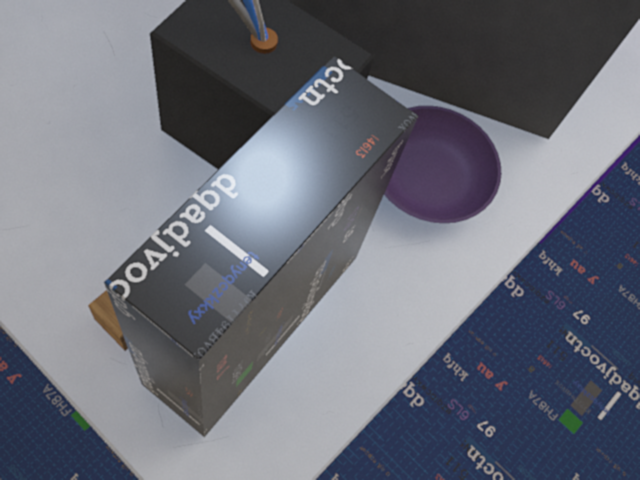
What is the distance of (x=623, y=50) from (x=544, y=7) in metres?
0.215

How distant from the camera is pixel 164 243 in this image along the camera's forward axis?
35.6 centimetres

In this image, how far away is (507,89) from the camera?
61.5 cm

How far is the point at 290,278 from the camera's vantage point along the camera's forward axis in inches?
15.59

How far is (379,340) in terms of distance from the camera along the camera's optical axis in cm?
55.9

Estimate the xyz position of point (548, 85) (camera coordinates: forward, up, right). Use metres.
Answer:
(0.596, 0.121, 0.180)

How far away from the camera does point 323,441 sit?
0.524 meters

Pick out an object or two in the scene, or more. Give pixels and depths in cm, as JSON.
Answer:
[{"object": "bowl", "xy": [445, 168], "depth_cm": 62.3}]

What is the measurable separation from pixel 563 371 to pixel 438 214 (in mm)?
1063

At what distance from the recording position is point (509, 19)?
0.550 meters

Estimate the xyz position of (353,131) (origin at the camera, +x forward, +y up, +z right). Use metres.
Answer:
(0.395, 0.056, 0.017)

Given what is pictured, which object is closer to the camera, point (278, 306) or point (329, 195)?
point (329, 195)

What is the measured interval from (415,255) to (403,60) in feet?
0.536

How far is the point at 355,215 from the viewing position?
0.443m

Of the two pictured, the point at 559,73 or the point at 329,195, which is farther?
the point at 559,73

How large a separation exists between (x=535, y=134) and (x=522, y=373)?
972 millimetres

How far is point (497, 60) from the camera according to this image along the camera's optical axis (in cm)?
59.0

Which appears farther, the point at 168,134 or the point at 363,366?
the point at 168,134
